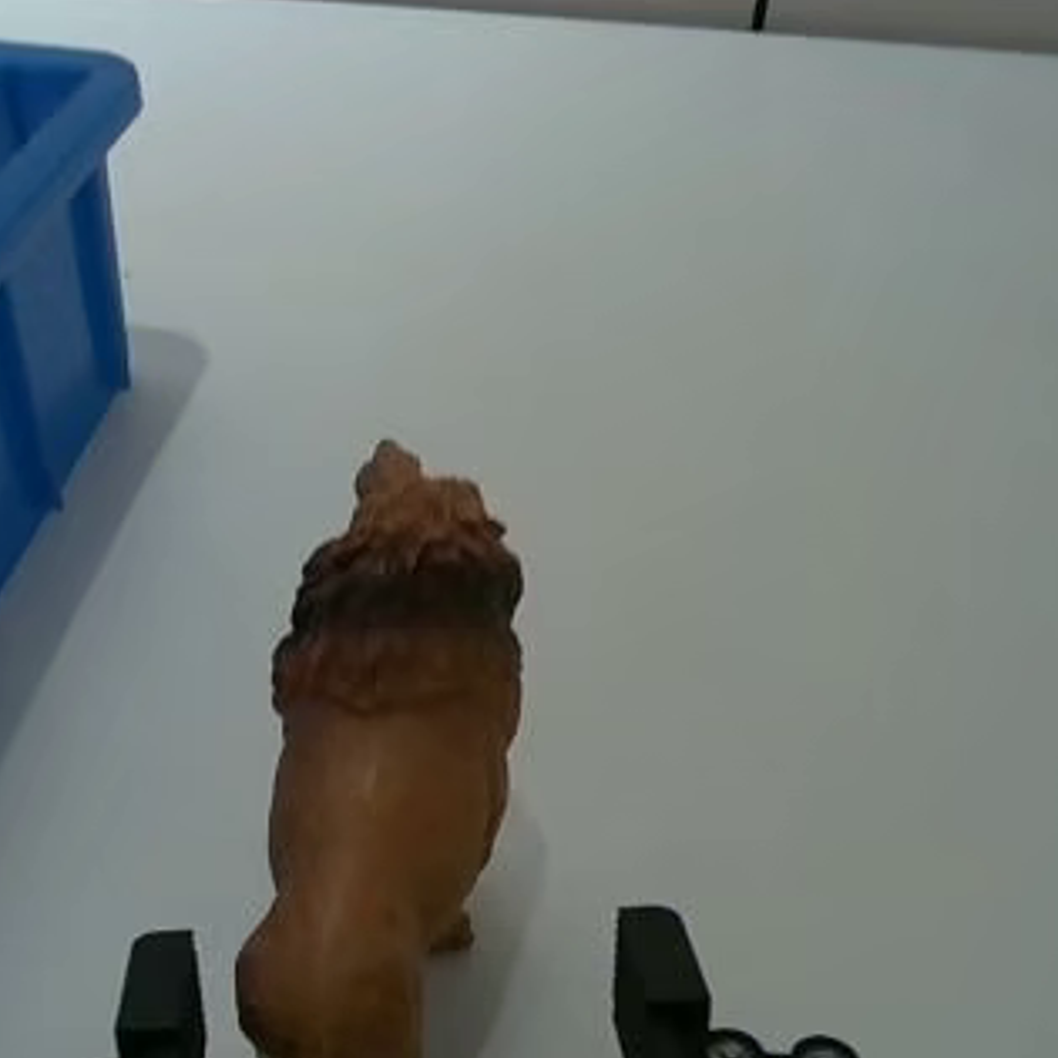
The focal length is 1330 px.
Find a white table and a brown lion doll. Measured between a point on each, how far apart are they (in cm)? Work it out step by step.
White table: at (1049, 495), depth ≈ 28.5 cm
Brown lion doll: at (377, 733), depth ≈ 16.5 cm
Difference in the image plane ≈ 15.2 cm
Depth difference = 28.5 - 16.5 = 12.0 cm
Total distance = √(difference in the image plane² + depth difference²) = √(15.2² + 12.0²) = 19.4 cm
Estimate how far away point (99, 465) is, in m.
0.294
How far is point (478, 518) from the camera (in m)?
0.171
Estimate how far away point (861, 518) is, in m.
0.280
